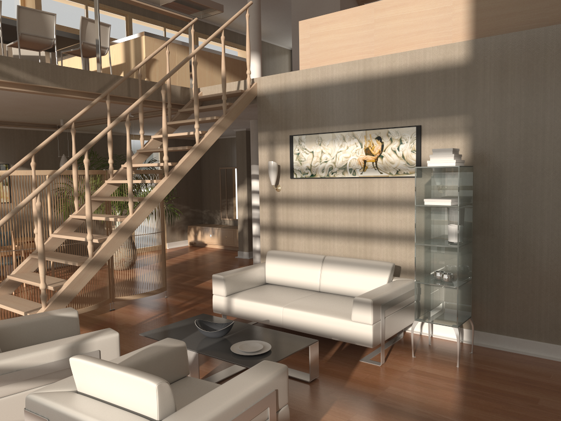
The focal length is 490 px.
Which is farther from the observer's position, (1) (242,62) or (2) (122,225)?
(1) (242,62)

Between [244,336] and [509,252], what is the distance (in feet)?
7.76

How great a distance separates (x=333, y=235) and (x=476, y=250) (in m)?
1.48

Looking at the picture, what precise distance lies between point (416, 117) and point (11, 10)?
23.7 ft

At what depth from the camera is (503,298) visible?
4.23m

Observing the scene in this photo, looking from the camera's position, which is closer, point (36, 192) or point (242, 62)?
point (36, 192)

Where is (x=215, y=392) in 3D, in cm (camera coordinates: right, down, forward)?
(-29, 82, 220)

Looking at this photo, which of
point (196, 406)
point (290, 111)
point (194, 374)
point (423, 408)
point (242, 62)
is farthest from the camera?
point (242, 62)

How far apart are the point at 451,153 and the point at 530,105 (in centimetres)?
81

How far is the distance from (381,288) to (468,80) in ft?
6.49

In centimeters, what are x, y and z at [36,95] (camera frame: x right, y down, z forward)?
(-272, -128, 541)

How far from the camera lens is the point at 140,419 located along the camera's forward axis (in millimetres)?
1965

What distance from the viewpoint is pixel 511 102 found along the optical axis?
13.4 ft

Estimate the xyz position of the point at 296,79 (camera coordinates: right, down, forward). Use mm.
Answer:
(180, -1452, 5399)

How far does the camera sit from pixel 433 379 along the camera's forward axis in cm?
365

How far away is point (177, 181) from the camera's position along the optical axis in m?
4.84

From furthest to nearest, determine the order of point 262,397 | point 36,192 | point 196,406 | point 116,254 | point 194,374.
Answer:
point 116,254 → point 36,192 → point 194,374 → point 262,397 → point 196,406

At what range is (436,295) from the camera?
14.1 ft

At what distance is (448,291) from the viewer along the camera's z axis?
13.9 feet

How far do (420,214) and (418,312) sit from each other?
83 centimetres

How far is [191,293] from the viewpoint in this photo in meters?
6.48

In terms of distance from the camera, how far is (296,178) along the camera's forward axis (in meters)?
5.47
